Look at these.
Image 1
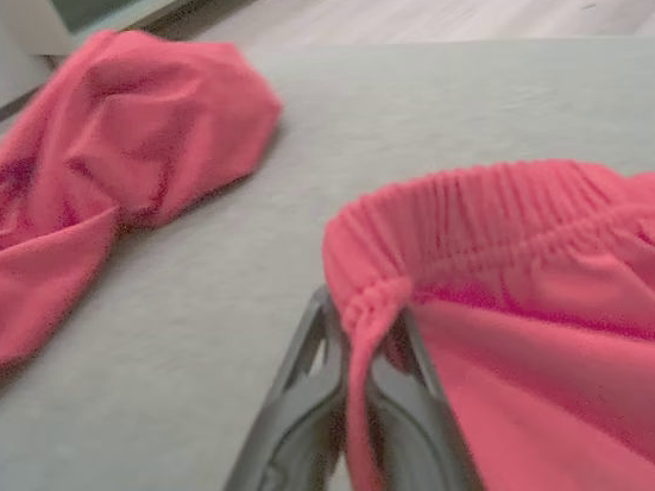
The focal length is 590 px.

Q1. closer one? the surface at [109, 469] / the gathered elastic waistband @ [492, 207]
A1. gathered elastic waistband @ [492, 207]

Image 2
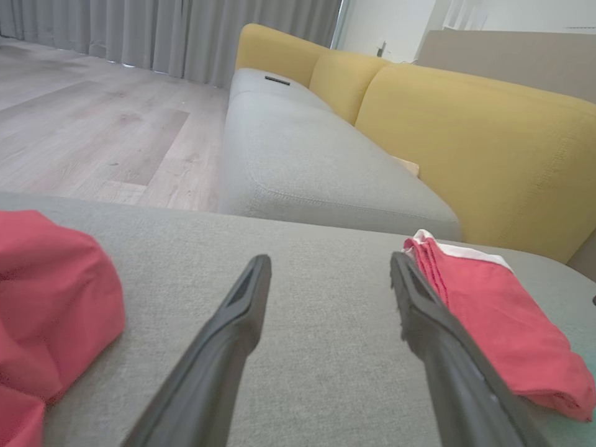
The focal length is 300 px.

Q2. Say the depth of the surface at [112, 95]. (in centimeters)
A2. 204.9

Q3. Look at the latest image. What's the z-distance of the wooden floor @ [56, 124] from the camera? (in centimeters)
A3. 143.3

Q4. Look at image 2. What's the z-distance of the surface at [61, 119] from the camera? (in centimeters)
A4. 149.8

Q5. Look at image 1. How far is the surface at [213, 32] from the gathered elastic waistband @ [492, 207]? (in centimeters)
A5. 212.8

